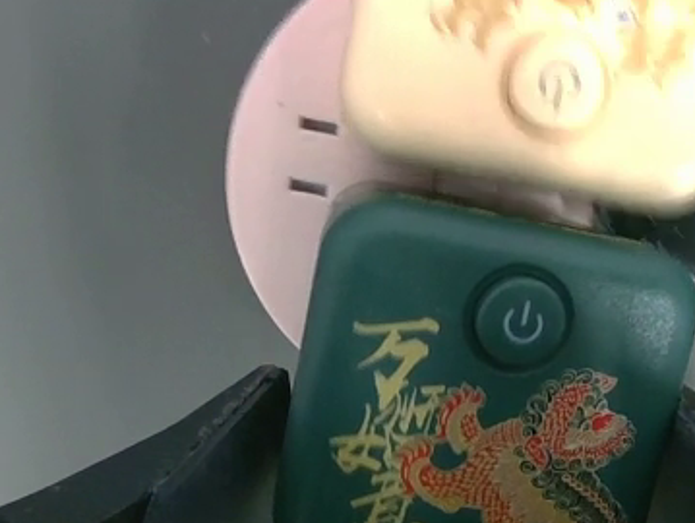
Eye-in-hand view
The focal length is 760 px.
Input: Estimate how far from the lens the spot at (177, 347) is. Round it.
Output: About 8 in.
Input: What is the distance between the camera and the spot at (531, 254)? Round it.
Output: About 4 in.
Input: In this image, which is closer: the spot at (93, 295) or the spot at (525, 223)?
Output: The spot at (525, 223).
